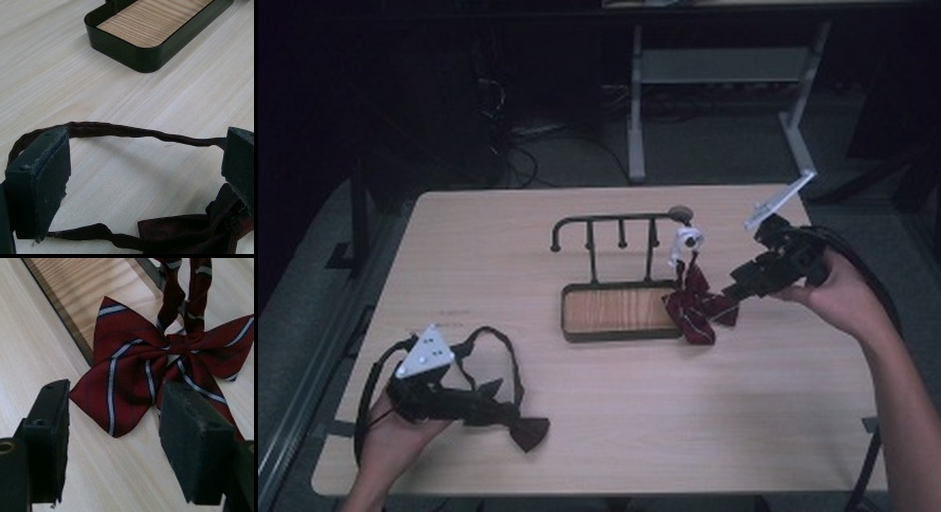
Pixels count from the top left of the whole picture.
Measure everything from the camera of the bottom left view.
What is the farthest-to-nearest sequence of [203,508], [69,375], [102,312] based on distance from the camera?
[69,375] > [203,508] > [102,312]

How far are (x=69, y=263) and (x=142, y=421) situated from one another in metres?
0.172

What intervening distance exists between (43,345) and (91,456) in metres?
0.116

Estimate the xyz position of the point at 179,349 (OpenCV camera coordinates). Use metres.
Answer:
(0.040, -0.027, 0.224)

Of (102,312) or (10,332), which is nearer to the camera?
(102,312)

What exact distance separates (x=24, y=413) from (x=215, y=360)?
174mm

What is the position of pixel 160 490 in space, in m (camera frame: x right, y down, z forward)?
(0.027, 0.088, 0.235)

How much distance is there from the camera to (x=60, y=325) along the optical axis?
0.267 meters

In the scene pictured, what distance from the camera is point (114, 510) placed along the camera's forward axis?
0.756 feet

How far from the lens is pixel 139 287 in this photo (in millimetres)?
263

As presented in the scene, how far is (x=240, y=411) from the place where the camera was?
25.2 cm

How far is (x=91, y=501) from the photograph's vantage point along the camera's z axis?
0.759ft

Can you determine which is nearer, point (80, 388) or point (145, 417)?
point (80, 388)

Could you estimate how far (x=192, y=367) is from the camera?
0.235 m

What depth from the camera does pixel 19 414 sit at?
0.246 metres

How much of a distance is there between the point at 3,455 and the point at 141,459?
187 mm

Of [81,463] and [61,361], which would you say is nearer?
[81,463]

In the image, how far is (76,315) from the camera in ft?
0.848

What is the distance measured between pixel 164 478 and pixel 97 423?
73mm

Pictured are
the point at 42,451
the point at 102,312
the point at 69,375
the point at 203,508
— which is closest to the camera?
the point at 42,451

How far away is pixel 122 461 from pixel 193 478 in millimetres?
167

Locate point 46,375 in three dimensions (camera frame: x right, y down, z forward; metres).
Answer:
(-0.077, -0.009, 0.255)

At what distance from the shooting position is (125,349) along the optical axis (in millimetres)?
220
